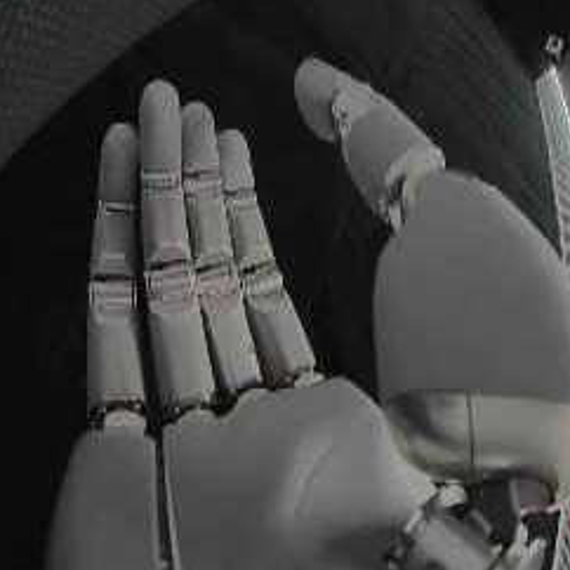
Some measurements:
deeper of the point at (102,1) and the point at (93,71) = the point at (93,71)
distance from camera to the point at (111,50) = 22.4 cm
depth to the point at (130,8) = 20.5 cm
